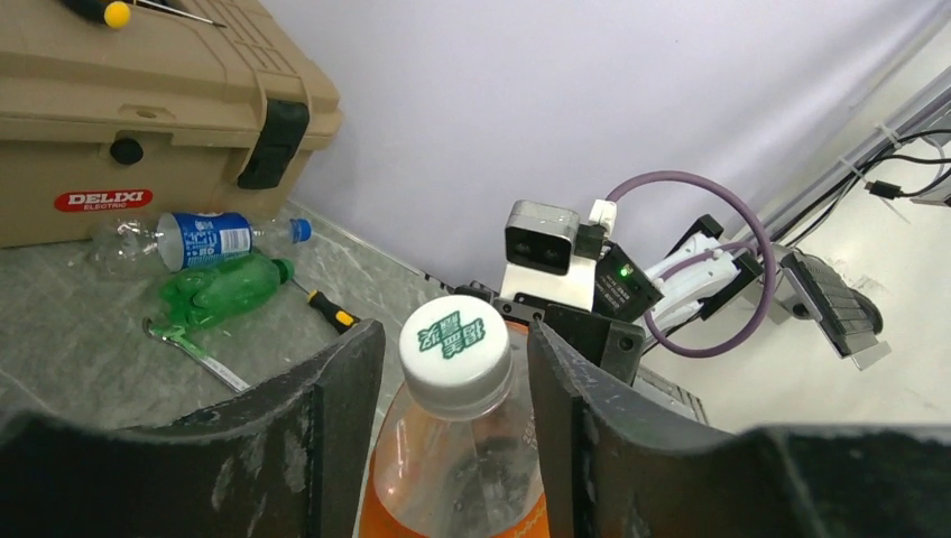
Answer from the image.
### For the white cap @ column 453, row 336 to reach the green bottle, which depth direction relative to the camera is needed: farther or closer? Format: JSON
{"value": "farther"}

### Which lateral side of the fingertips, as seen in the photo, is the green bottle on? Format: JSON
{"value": "left"}

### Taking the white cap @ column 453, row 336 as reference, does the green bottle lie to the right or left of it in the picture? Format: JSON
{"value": "left"}

